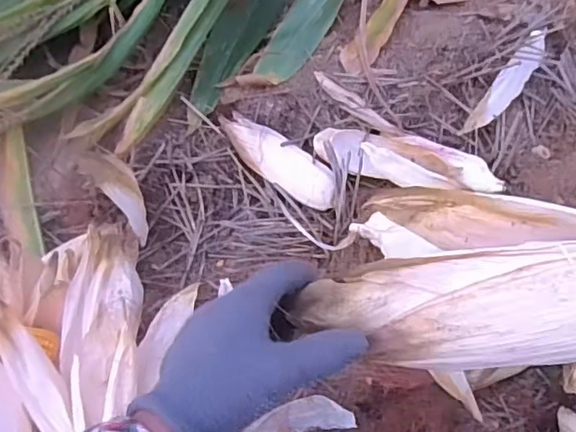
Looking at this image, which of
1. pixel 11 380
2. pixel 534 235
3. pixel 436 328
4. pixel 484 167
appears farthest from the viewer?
pixel 484 167

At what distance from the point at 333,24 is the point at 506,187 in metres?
0.44

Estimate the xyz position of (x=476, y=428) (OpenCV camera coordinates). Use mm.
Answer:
(222, 250, 650)

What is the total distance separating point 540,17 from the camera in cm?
94.3

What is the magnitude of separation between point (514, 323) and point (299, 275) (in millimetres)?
139

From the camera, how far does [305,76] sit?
3.152 ft

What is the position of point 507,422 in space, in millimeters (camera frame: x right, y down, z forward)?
(263, 246, 659)

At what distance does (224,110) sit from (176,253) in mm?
235

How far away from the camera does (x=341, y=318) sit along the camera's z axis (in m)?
0.36

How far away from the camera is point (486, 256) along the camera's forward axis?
0.33 m

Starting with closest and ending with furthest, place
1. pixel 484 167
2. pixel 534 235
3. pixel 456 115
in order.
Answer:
pixel 534 235 < pixel 484 167 < pixel 456 115

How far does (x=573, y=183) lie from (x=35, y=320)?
2.523 ft

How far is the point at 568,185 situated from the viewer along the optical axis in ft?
2.69

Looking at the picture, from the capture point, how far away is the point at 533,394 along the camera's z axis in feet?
2.21

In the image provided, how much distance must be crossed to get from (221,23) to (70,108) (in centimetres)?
29.3

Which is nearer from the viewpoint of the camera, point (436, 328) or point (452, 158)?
point (436, 328)

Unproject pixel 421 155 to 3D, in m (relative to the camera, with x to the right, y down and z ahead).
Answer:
(0.198, -0.088, 0.834)

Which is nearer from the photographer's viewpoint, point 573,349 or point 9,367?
point 573,349

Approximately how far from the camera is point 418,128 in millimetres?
918

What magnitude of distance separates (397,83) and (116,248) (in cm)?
51.9

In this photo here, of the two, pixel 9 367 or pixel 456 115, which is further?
pixel 456 115

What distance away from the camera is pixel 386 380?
69.0 centimetres

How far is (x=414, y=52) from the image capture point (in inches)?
38.21
